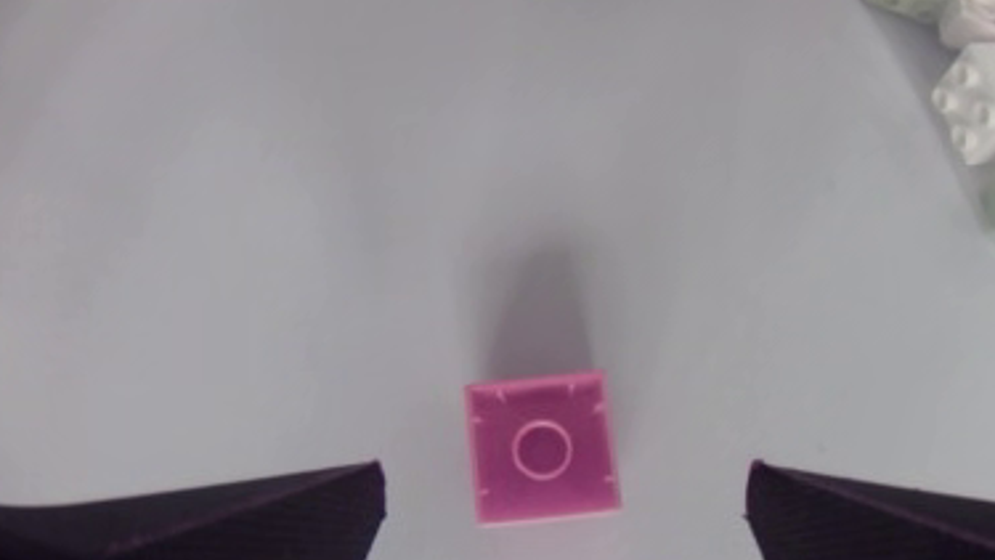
* **grip width for the pink square brick seen at (539,447):** 3 cm
